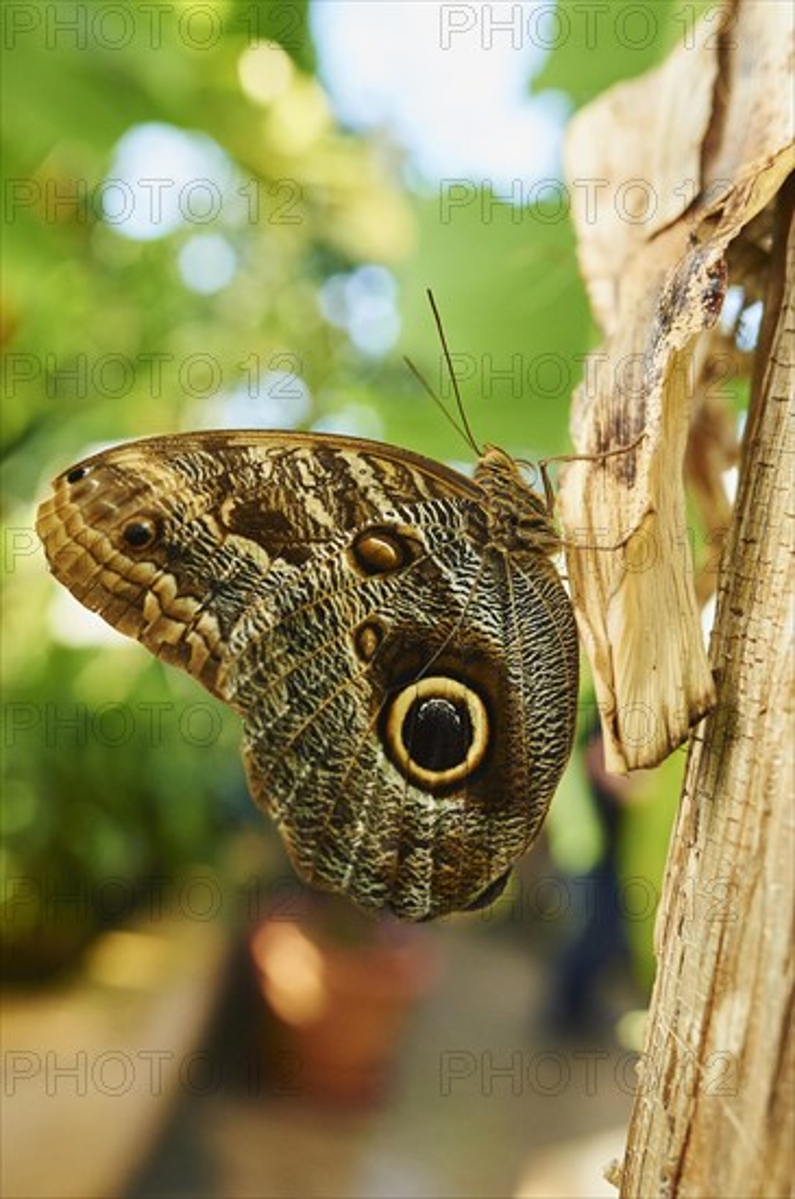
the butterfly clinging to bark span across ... 90 millimetres
